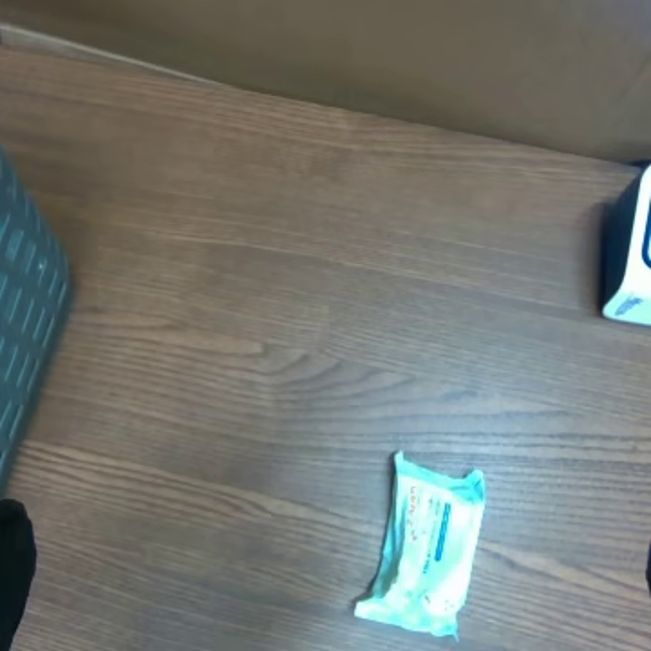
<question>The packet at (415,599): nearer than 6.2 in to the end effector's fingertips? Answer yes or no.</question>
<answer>no</answer>
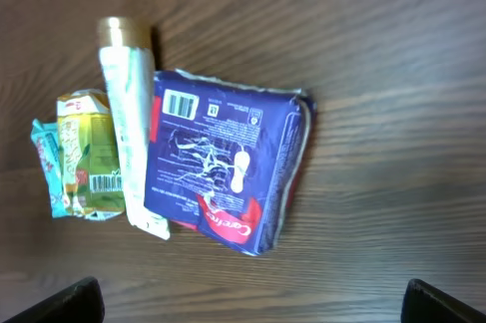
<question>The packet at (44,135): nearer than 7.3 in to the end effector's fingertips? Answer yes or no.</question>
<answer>no</answer>
